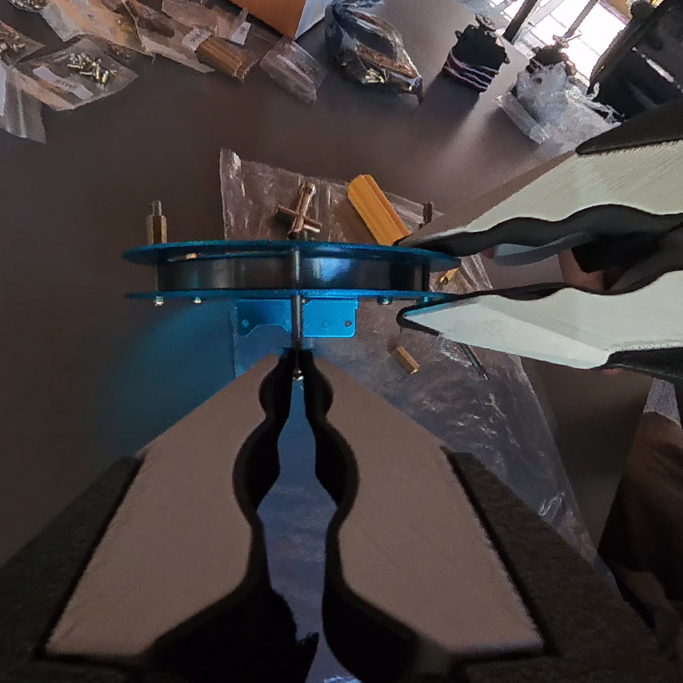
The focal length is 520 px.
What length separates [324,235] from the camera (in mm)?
307

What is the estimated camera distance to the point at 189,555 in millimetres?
70

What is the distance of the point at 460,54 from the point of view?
507mm

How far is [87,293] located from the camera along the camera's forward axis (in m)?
0.21

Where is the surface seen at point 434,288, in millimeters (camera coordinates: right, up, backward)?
(54, 28, -329)

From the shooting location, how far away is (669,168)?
18.2cm

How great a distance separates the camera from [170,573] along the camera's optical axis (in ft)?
0.22

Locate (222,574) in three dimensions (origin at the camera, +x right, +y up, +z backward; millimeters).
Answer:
(-17, -33, -68)

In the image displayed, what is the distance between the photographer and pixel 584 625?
0.212 feet

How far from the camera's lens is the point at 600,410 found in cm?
32.7

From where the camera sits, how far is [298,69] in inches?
15.70
